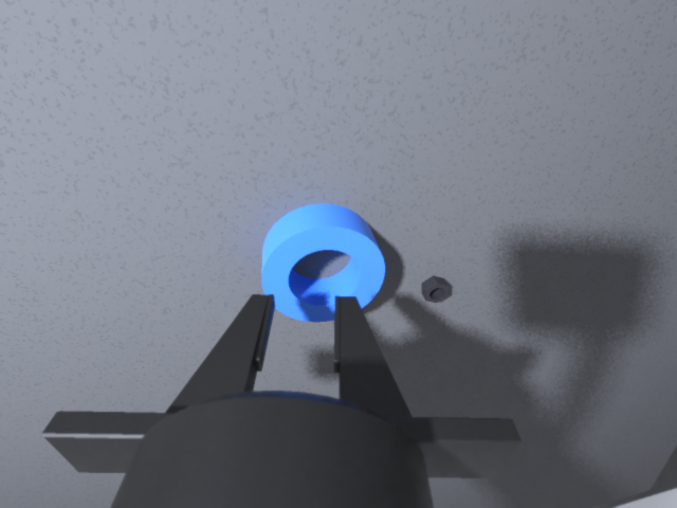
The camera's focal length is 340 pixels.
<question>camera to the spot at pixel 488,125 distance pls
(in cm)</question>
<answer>14.0 centimetres, roughly.</answer>
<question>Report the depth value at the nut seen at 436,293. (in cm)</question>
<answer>The depth is 19.1 centimetres.</answer>
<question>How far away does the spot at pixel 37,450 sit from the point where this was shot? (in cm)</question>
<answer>Around 22.4 centimetres.</answer>
